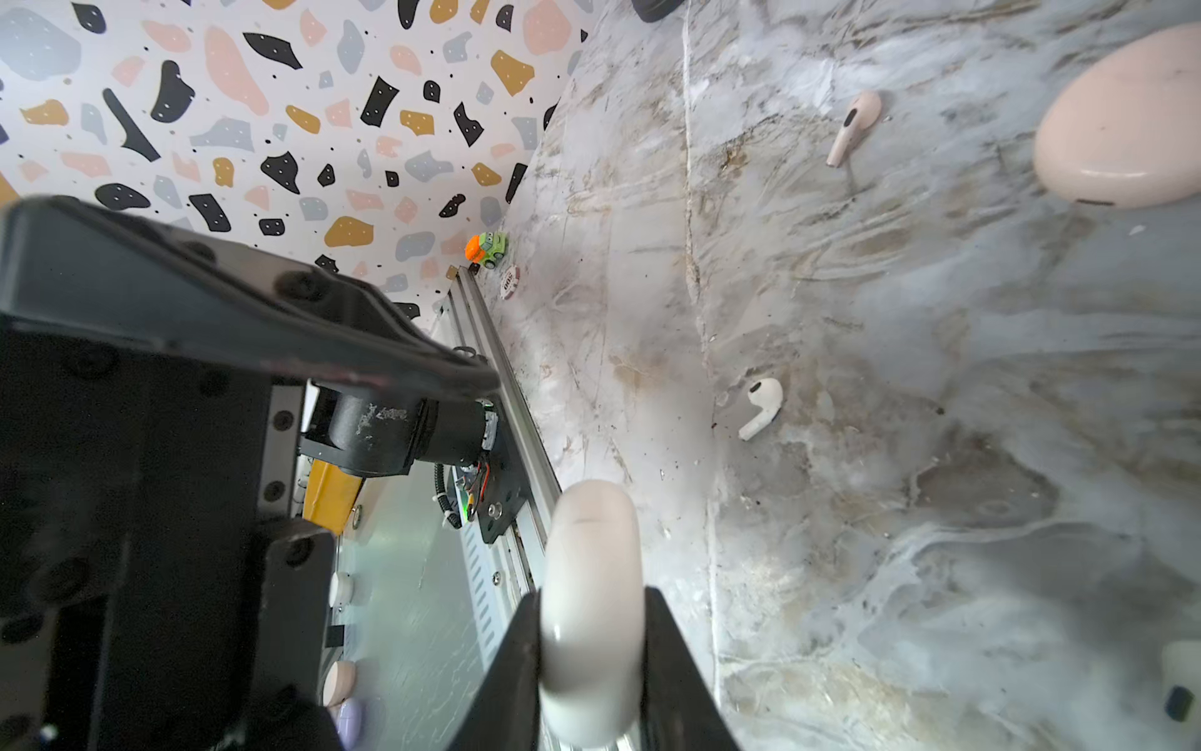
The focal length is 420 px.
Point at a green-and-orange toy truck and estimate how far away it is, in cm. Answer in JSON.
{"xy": [486, 251], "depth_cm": 52.6}
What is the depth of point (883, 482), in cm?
16.7
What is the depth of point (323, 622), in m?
0.13
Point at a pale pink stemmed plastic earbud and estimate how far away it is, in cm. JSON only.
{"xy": [855, 126], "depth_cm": 20.3}
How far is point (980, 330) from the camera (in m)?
0.15
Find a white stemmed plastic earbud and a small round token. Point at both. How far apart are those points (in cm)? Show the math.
White stemmed plastic earbud: at (765, 400), depth: about 20.7 cm
Small round token: at (511, 283), depth: about 48.9 cm
Offset in the image plane: about 20.9 cm
Depth offset = 48.9 - 20.7 = 28.2 cm
Total distance = sqrt(offset in the image plane^2 + depth offset^2) = sqrt(20.9^2 + 28.2^2) = 35.1 cm
